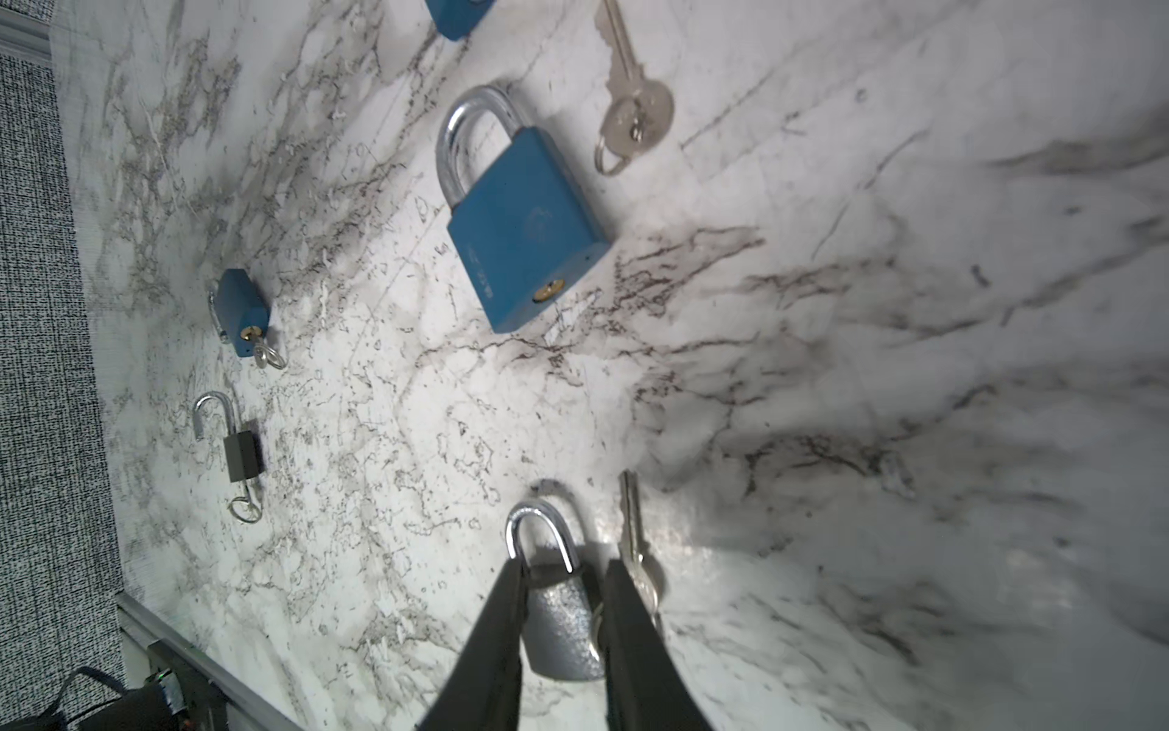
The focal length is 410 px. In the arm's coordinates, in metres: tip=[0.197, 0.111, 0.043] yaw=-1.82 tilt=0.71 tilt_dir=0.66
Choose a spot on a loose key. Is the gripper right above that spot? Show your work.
Loose key: at (635, 114)
Spot straight below the gripper: (624, 526)
Offset right in the picture ≈ 0.004 m
Offset up in the picture ≈ 0.108 m
Picture right, in the arm's axes = (cos(yaw), sin(yaw)) = (cos(-1.82), sin(-1.82)) = (-0.247, -0.969)
Picture up, in the arm's axes = (-sin(yaw), cos(yaw)) = (0.969, -0.247)
Move = offset right × picture right + offset up × picture up = 0.004 × (-0.247, -0.969) + 0.108 × (0.969, -0.247) = (0.104, -0.031) m
Target = tip + move = (0.197, 0.111) + (0.104, -0.031) = (0.301, 0.080) m
Distance to move = √(0.104² + (-0.031)²) = 0.109 m
Lined up (within 0.02 m)? 0.109 ≥ 0.02, so no
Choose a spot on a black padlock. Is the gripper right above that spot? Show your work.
Black padlock: at (241, 452)
Spot straight below the gripper: (624, 526)
Offset right in the picture ≈ -0.256 m
Offset up in the picture ≈ -0.017 m, ignoring height (the point only appears above the landing spot because of the viewpoint)
Picture right, in the arm's axes = (cos(yaw), sin(yaw)) = (cos(-1.82), sin(-1.82)) = (-0.247, -0.969)
Picture up, in the arm's axes = (-sin(yaw), cos(yaw)) = (0.969, -0.247)
Move = offset right × picture right + offset up × picture up = -0.256 × (-0.247, -0.969) + (-0.017) × (0.969, -0.247) = (0.047, 0.252) m
Target = tip + move = (0.197, 0.111) + (0.047, 0.252) = (0.244, 0.363) m
Distance to move = √(0.047² + 0.252²) = 0.256 m
Lined up (within 0.02 m)? 0.256 ≥ 0.02, so no
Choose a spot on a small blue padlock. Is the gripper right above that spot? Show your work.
Small blue padlock: at (244, 312)
Spot straight below the gripper: (624, 526)
Offset right in the picture ≈ -0.229 m
Offset up in the picture ≈ 0.064 m
Picture right, in the arm's axes = (cos(yaw), sin(yaw)) = (cos(-1.82), sin(-1.82)) = (-0.247, -0.969)
Picture up, in the arm's axes = (-sin(yaw), cos(yaw)) = (0.969, -0.247)
Move = offset right × picture right + offset up × picture up = -0.229 × (-0.247, -0.969) + 0.064 × (0.969, -0.247) = (0.119, 0.206) m
Target = tip + move = (0.197, 0.111) + (0.119, 0.206) = (0.316, 0.317) m
Distance to move = √(0.119² + 0.206²) = 0.238 m
Lined up (within 0.02 m)? 0.238 ≥ 0.02, so no
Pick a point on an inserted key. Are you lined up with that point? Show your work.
Inserted key: at (247, 503)
Spot straight below the gripper: (624, 526)
Offset right in the picture ≈ -0.286 m
Offset up in the picture ≈ -0.057 m, ignoring height (the point only appears above the landing spot because of the viewpoint)
Picture right, in the arm's axes = (cos(yaw), sin(yaw)) = (cos(-1.82), sin(-1.82)) = (-0.247, -0.969)
Picture up, in the arm's axes = (-sin(yaw), cos(yaw)) = (0.969, -0.247)
Move = offset right × picture right + offset up × picture up = -0.286 × (-0.247, -0.969) + (-0.057) × (0.969, -0.247) = (0.015, 0.291) m
Target = tip + move = (0.197, 0.111) + (0.015, 0.291) = (0.212, 0.402) m
Distance to move = √(0.015² + 0.291²) = 0.291 m
Lined up (within 0.02 m)? 0.291 ≥ 0.02, so no
